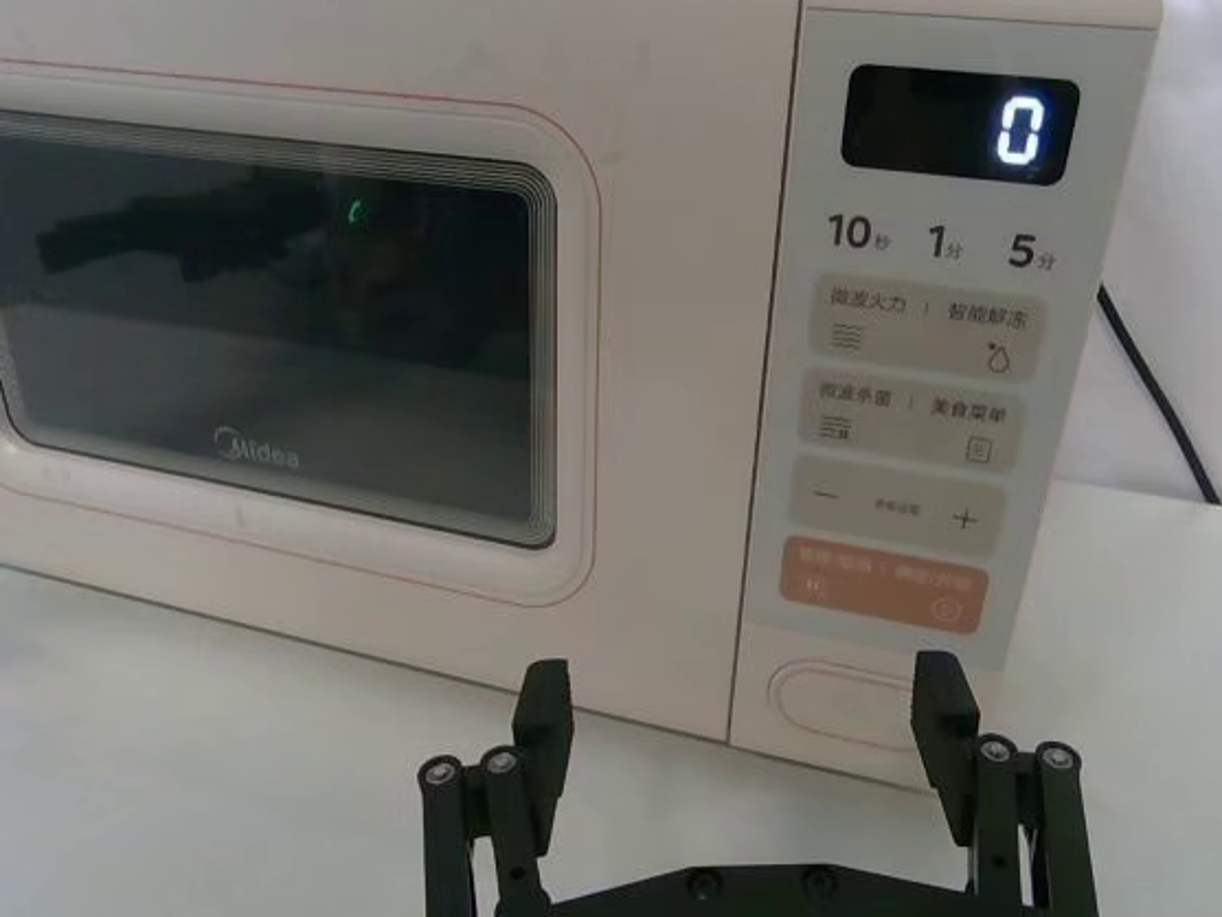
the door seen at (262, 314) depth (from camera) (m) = 0.285
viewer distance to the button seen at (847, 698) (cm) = 27.2
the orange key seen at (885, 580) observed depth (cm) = 25.4
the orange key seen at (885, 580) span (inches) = 2.3
